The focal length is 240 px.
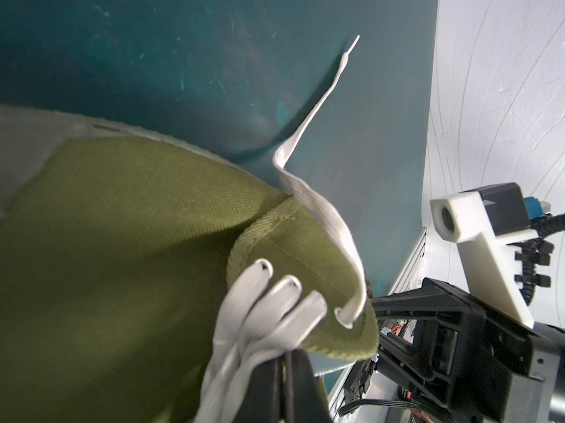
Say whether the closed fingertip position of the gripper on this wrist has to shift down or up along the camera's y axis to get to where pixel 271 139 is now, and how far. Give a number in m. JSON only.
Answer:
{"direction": "up", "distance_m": 0.092}

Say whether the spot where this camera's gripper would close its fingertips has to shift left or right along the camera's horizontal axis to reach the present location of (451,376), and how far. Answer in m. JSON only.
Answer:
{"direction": "right", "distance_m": 0.113}

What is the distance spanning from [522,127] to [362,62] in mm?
364

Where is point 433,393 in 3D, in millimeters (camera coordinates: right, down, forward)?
(104, 118, 168)

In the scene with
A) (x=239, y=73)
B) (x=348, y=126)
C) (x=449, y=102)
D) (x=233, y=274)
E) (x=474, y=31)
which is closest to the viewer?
(x=233, y=274)

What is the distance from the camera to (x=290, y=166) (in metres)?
0.171

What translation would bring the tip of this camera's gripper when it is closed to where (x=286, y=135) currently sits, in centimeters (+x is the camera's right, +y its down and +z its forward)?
(0.4, -9.7, 6.5)

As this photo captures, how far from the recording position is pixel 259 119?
141 mm

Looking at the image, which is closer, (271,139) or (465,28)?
(271,139)

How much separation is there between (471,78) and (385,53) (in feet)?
0.861

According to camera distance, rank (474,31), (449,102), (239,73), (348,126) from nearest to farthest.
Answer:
1. (239,73)
2. (348,126)
3. (474,31)
4. (449,102)

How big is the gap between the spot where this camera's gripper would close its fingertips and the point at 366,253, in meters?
0.243

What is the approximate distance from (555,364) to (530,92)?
41.2cm

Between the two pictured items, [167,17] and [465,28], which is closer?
[167,17]

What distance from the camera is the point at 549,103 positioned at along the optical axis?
361 mm

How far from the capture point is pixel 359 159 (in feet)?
0.823

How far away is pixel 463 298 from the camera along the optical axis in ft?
0.576

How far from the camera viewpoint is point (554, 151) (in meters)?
0.383

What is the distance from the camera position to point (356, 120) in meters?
0.230

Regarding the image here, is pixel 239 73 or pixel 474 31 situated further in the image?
pixel 474 31

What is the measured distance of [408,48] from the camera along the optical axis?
0.956 ft

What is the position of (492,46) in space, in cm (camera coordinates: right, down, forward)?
(32.7, -24.2, 36.8)

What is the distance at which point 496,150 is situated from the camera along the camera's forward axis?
0.425 m

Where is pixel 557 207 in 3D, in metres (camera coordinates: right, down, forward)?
(0.474, -0.008, 0.415)

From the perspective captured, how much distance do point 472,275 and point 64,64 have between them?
0.252 metres

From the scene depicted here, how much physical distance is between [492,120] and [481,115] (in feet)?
0.061

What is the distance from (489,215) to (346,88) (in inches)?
5.48
